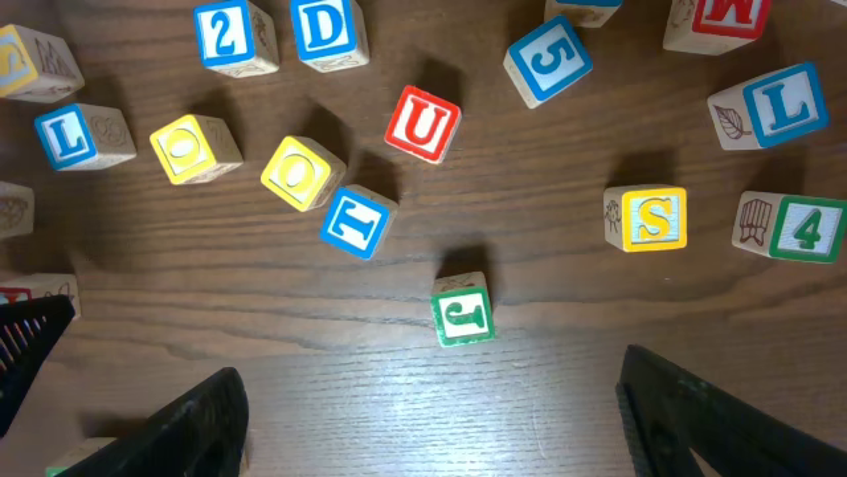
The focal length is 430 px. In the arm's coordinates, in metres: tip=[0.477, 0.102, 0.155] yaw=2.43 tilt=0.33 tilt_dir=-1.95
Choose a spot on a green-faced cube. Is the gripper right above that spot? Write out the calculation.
Green-faced cube: pixel (459, 292)
Where the gripper would land: (451, 264)
Offset right in the picture ≈ 0.006 m
Offset up in the picture ≈ -0.010 m
Picture right, in the arm's axes = (cos(yaw), sin(yaw)) = (cos(2.43), sin(2.43)) = (-0.757, 0.653)
Picture up, in the arm's axes = (-sin(yaw), cos(yaw)) = (-0.653, -0.757)
Move = offset right · picture right + offset up · picture up = 0.006 · (-0.757, 0.653) + (-0.010) · (-0.653, -0.757) = (0.002, 0.011) m
New position = tip + move = (0.477, 0.102) + (0.002, 0.011) = (0.479, 0.113) m
Distance to move = √(0.002² + 0.011²) = 0.011 m
Lined up (within 0.02 m)? 0.011 < 0.02, so yes
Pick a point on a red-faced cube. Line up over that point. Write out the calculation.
Red-faced cube: pixel (428, 117)
Where the gripper would land: (451, 264)
Offset right in the picture ≈ -0.010 m
Offset up in the picture ≈ 0.079 m
Picture right, in the arm's axes = (cos(yaw), sin(yaw)) = (cos(2.43), sin(2.43)) = (-0.757, 0.653)
Picture up, in the arm's axes = (-sin(yaw), cos(yaw)) = (-0.653, -0.757)
Move = offset right · picture right + offset up · picture up = -0.010 · (-0.757, 0.653) + 0.079 · (-0.653, -0.757) = (-0.044, -0.066) m
New position = tip + move = (0.477, 0.102) + (-0.044, -0.066) = (0.433, 0.036) m
Distance to move = √((-0.044)² + (-0.066)²) = 0.079 m
Lined up already (within 0.02 m)? 0.079 ≥ 0.02, so no
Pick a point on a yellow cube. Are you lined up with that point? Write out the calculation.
Yellow cube: pixel (195, 147)
Where the gripper would land: (451, 264)
Offset right in the picture ≈ -0.136 m
Offset up in the picture ≈ 0.065 m
Picture right, in the arm's axes = (cos(yaw), sin(yaw)) = (cos(2.43), sin(2.43)) = (-0.757, 0.653)
Picture up, in the arm's axes = (-sin(yaw), cos(yaw)) = (-0.653, -0.757)
Move = offset right · picture right + offset up · picture up = -0.136 · (-0.757, 0.653) + 0.065 · (-0.653, -0.757) = (0.061, -0.138) m
New position = tip + move = (0.477, 0.102) + (0.061, -0.138) = (0.538, -0.036) m
Distance to move = √(0.061² + (-0.138)²) = 0.151 m
Lined up (within 0.02 m)? 0.151 ≥ 0.02, so no
